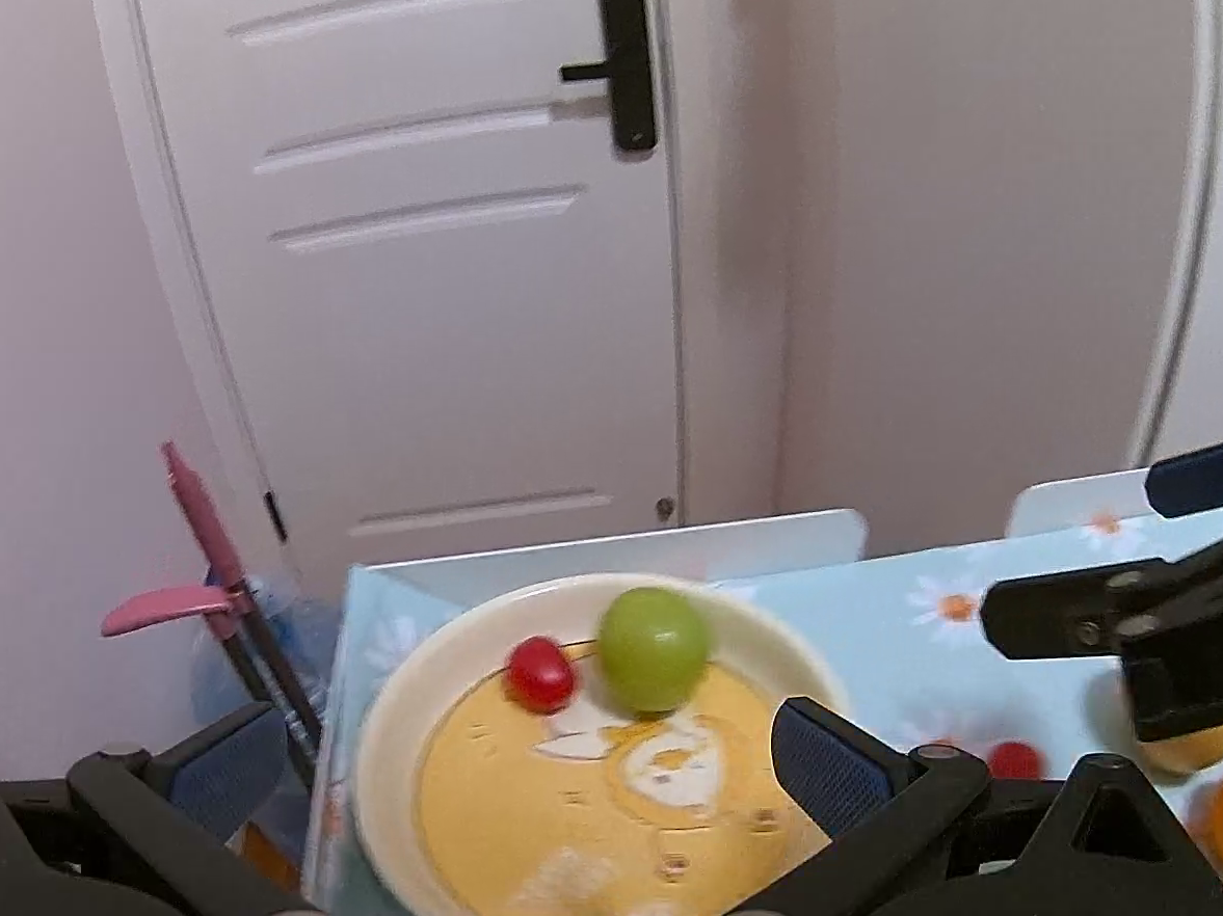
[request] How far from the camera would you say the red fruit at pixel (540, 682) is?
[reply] 33.6cm
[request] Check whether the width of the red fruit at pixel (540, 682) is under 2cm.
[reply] No
